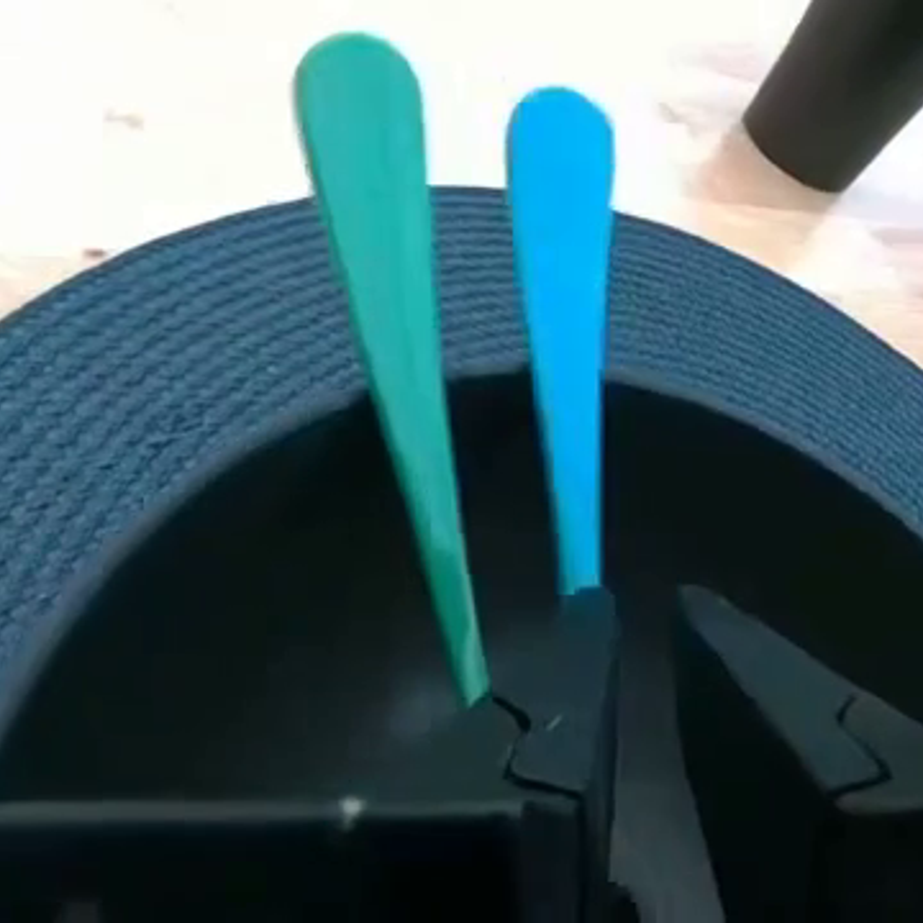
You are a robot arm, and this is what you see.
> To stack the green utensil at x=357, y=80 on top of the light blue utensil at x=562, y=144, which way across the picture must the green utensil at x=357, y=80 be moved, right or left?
right
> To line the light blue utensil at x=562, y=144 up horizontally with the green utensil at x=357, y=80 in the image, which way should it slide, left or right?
left
